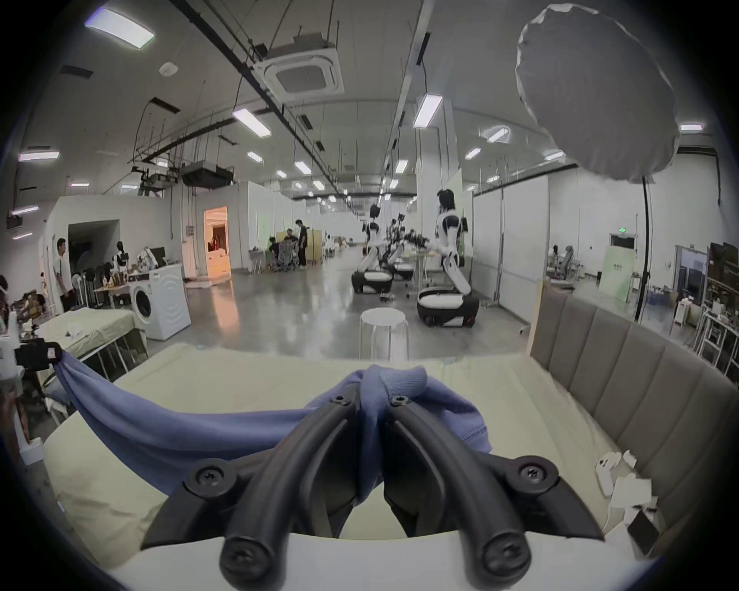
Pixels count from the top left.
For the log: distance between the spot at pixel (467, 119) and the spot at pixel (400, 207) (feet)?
13.0

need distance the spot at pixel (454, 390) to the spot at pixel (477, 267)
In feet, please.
11.5

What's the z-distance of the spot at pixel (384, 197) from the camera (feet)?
24.0

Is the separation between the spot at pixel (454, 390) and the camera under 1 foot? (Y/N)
N.

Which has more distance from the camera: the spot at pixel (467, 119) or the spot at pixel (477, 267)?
spot at pixel (467, 119)

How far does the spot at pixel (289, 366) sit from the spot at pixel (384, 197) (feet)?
24.8

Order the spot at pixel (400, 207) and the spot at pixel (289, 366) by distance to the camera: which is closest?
spot at pixel (289, 366)

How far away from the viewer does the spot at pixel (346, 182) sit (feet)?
25.3

